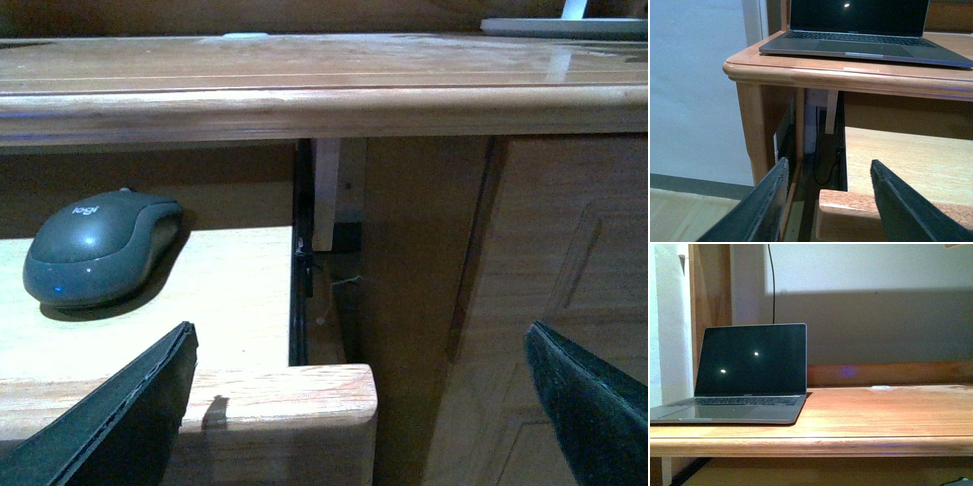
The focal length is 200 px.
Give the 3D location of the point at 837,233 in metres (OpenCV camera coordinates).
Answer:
(0.022, 0.092, 0.168)

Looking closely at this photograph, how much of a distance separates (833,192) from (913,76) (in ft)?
0.578

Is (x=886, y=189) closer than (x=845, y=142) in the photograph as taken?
Yes

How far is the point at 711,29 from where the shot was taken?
1.758 ft

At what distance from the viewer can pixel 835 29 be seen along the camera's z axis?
1.565ft

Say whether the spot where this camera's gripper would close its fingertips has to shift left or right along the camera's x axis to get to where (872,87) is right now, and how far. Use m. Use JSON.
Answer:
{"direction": "right", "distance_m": 0.068}

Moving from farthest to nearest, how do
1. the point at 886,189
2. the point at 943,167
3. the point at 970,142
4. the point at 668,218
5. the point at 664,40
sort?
the point at 668,218 → the point at 664,40 → the point at 970,142 → the point at 943,167 → the point at 886,189

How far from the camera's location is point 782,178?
0.085 meters

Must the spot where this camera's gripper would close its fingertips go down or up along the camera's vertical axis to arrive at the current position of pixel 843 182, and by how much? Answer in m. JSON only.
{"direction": "down", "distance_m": 0.040}

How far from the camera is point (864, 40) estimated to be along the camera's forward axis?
371mm

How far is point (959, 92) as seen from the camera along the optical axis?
244mm

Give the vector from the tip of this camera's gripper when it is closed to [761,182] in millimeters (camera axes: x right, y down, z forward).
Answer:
(-29, 2, -21)

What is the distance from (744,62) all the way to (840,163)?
183mm

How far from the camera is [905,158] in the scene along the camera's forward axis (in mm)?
237

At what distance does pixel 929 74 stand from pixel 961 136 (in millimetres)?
108

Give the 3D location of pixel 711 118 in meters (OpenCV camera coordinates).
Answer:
(-0.341, -0.017, 0.685)

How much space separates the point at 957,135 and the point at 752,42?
1.738ft

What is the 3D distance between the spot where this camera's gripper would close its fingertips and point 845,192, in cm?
8.1

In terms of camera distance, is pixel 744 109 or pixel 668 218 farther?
pixel 668 218

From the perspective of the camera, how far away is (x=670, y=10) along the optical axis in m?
0.522

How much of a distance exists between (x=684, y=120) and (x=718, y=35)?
1.102 feet

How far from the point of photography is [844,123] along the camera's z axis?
0.962 ft

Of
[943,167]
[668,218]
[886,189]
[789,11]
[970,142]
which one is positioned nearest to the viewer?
[886,189]

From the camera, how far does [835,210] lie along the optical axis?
0.516 ft

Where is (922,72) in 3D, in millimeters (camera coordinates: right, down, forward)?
(143, -66, 257)

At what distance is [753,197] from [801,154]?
37.78 inches
